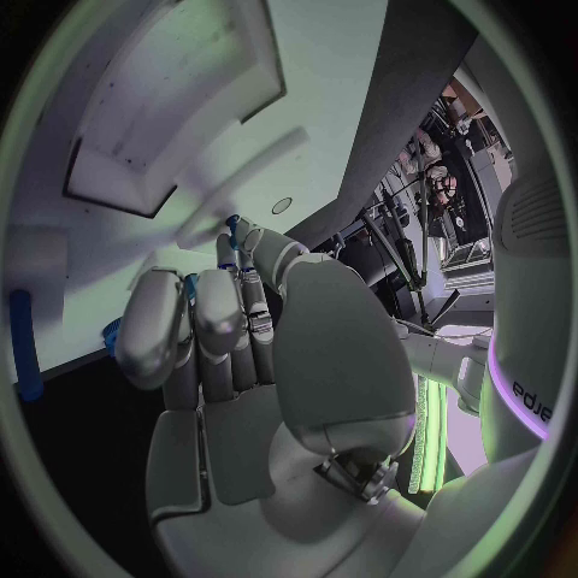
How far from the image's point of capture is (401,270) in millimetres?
543

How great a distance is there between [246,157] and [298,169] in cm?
5.0

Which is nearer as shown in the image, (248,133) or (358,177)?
(248,133)

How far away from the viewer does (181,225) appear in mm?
96

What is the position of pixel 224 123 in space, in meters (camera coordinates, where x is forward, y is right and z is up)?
(0.042, -0.020, 0.045)

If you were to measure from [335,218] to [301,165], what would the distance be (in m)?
0.286

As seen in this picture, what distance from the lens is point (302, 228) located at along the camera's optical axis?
29.3cm

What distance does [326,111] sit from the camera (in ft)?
0.247

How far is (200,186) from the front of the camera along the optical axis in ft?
0.260

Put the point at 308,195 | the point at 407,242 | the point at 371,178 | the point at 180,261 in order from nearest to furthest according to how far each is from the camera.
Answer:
the point at 180,261, the point at 308,195, the point at 371,178, the point at 407,242

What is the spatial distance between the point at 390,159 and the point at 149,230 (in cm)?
31.3

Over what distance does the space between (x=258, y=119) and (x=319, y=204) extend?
0.571ft

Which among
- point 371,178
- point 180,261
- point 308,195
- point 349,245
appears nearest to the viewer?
point 180,261

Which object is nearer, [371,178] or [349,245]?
[371,178]

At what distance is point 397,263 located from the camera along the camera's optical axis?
0.545 m

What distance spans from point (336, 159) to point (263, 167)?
3.41 inches

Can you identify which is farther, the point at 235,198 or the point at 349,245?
the point at 349,245

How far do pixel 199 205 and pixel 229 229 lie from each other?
0.041 metres

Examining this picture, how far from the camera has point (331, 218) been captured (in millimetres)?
348

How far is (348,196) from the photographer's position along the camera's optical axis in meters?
0.271

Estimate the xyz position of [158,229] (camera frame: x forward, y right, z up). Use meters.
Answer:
(0.083, -0.081, 0.030)

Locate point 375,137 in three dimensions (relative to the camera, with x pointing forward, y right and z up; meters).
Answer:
(0.128, 0.097, 0.129)

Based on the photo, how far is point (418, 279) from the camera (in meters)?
0.554
